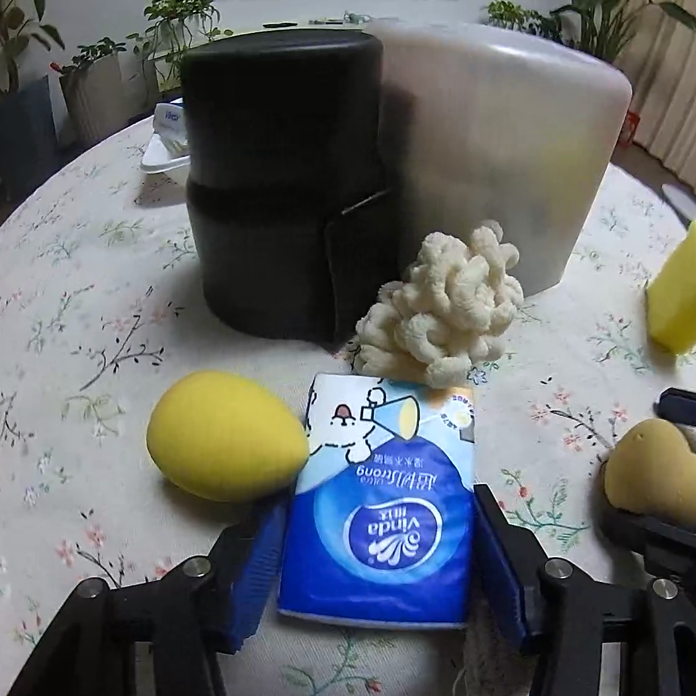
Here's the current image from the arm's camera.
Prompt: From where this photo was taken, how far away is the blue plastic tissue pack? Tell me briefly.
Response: The blue plastic tissue pack lies at roughly 10.1 cm from the camera.

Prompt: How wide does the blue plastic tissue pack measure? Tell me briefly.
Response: The span of the blue plastic tissue pack from edge to edge is 5.1 cm.

